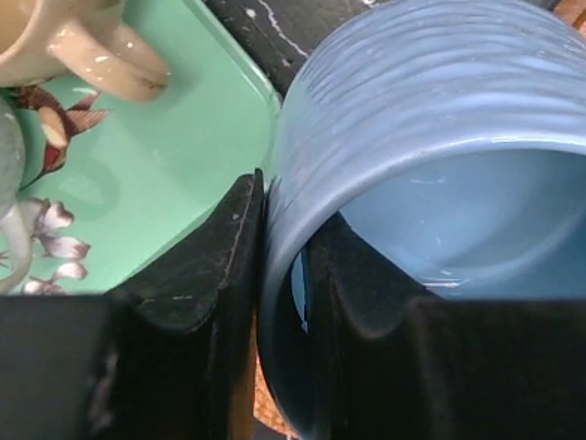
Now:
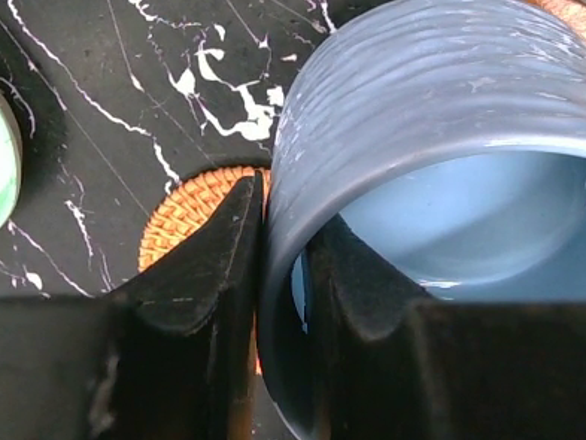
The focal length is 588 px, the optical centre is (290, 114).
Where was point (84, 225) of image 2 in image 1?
hidden
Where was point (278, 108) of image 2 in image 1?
hidden
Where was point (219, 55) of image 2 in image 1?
hidden
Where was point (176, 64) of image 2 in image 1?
hidden
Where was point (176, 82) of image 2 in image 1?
hidden
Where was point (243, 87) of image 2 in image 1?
hidden
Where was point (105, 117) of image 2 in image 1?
hidden
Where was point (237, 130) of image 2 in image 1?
hidden
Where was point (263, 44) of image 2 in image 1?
hidden
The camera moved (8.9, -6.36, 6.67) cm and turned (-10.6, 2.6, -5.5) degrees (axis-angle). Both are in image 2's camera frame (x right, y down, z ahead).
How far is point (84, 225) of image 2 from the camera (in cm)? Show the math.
Match in image 1: hidden, so can't triangulate
Depth by eye ≈ 24.9 cm
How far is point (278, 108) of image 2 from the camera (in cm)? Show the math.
Match in image 1: hidden, so can't triangulate
Depth by eye ≈ 21.6 cm
